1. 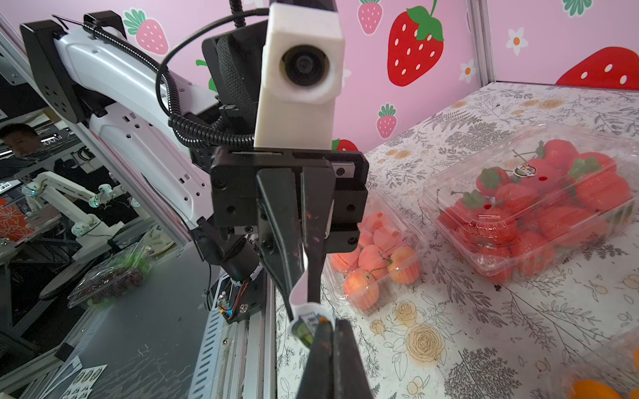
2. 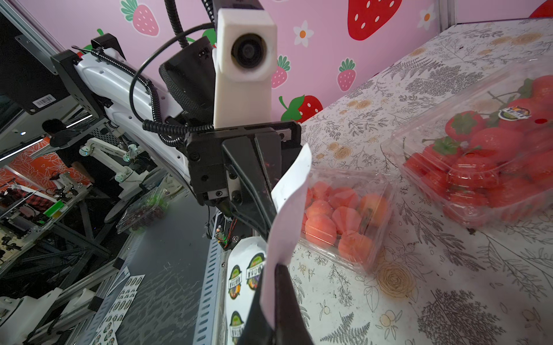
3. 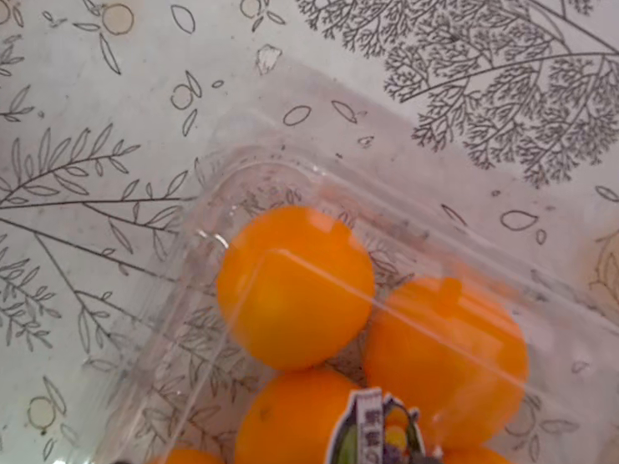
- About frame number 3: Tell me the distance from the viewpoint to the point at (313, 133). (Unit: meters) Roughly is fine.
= 0.14
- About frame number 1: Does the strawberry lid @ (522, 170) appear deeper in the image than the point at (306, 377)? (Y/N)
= Y
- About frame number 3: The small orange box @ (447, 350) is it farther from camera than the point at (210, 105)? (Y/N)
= N
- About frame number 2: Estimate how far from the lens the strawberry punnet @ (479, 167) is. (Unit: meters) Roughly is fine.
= 0.21
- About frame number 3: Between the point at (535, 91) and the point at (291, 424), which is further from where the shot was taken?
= point at (535, 91)
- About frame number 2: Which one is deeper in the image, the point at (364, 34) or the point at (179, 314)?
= point at (364, 34)
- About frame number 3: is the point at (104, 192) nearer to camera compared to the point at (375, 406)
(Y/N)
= N
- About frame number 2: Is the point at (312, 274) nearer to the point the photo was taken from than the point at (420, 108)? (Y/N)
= Y
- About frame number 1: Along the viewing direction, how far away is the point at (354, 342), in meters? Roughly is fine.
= 0.08
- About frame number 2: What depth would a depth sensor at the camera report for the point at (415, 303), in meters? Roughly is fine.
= 0.21
